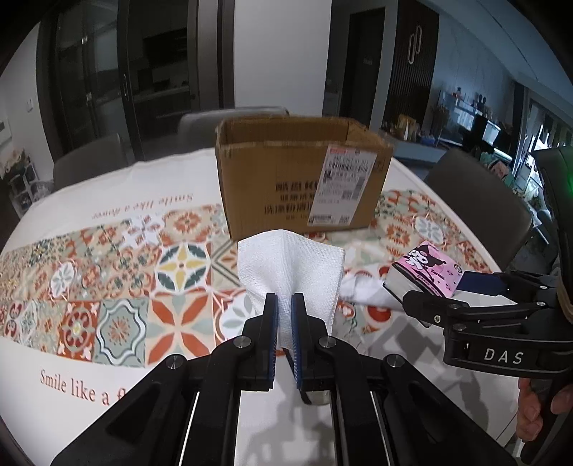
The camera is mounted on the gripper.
(1) Determine the additional camera distance of the point at column 456, row 125 over the point at column 319, row 309. Give it in m.
Solution: 1.974 m
(2) What depth would a depth sensor at the camera report for the point at column 123, row 365? Give it in m.
Solution: 0.179 m
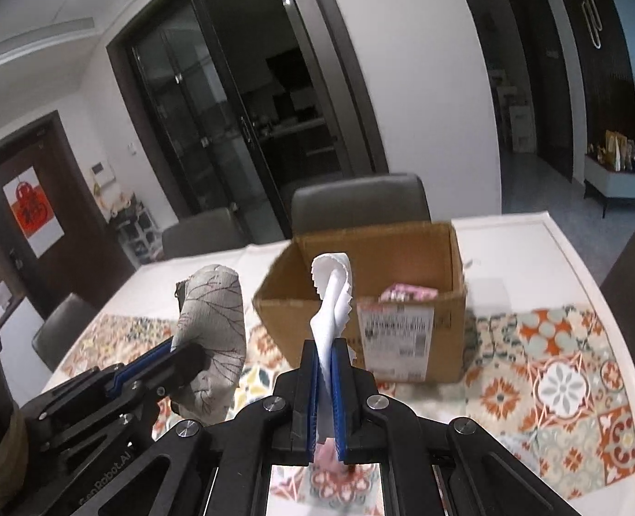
(3) Determine the additional camera distance of the point at column 195, row 169 over the point at column 168, row 229. Give it in m.
Solution: 0.852 m
(4) What depth would a depth sensor at the camera report for the point at column 160, row 73? Give it in m.
Solution: 1.397 m
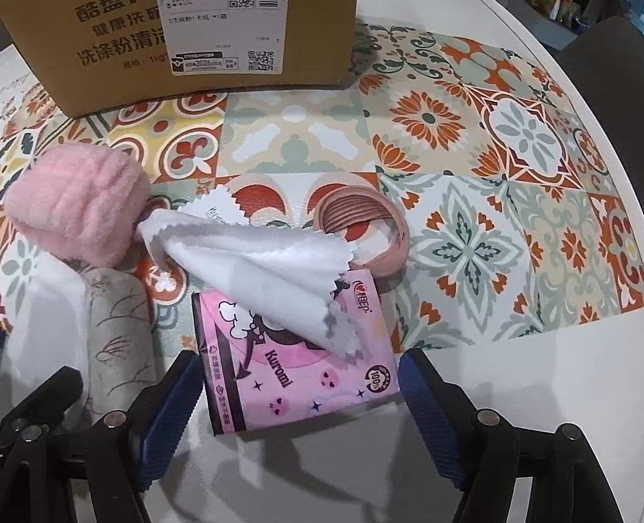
(5) Determine the additional camera distance of the point at column 489, row 136 over the point at column 68, row 376. Give it in m.
Solution: 0.092 m
(6) What depth would a depth sensor at the camera report for the point at column 381, row 469? Give it in m.
Solution: 0.119 m
